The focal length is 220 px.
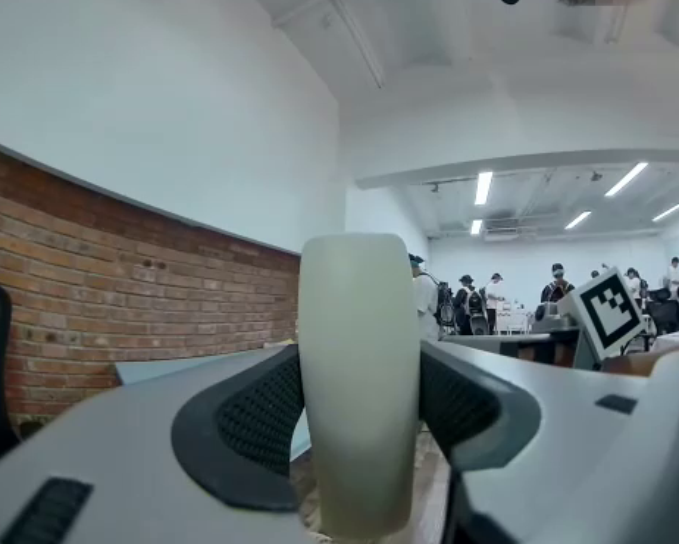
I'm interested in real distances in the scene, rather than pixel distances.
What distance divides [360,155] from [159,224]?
1619mm

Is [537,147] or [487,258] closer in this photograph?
[537,147]

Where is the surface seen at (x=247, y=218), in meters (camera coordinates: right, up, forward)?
(-0.512, 0.286, 1.161)

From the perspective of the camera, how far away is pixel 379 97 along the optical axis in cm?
172.9

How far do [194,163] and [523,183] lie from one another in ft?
16.137

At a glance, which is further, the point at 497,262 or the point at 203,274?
the point at 497,262

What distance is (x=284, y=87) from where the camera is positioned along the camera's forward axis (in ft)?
4.165

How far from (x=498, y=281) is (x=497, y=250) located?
895 mm

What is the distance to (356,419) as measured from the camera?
80 millimetres

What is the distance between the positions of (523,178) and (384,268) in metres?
4.753

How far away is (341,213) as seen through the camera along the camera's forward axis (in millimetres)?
1719

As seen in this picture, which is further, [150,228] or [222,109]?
[222,109]

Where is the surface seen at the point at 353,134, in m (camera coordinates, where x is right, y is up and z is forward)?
(0.122, 1.300, 1.850)

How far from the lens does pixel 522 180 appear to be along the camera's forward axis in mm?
3103

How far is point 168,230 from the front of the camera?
2.968ft

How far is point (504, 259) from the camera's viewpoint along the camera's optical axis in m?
5.036

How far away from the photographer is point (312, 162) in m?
1.626

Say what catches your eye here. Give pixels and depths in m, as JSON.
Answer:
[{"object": "handset", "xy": [356, 391], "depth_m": 0.080}]
